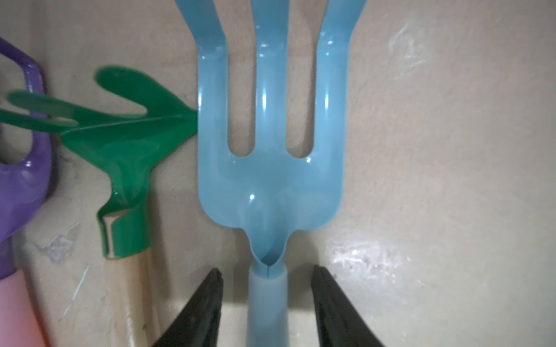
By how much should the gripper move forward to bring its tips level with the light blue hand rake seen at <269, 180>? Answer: 1.2 centimeters forward.
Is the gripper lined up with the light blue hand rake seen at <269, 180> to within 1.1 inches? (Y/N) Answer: N
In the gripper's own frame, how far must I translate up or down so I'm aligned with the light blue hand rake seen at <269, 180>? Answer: 4.5 centimeters up.
